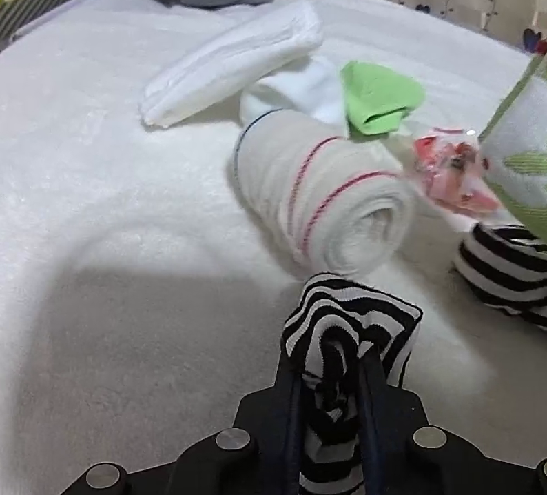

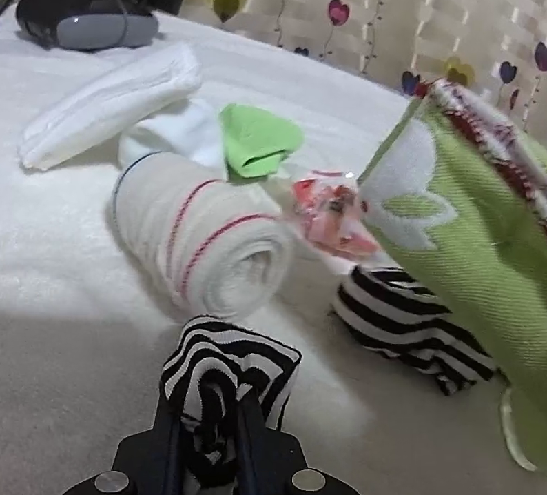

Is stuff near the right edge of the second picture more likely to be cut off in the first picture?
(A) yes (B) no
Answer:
A
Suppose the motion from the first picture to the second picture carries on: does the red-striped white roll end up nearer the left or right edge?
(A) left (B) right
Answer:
A
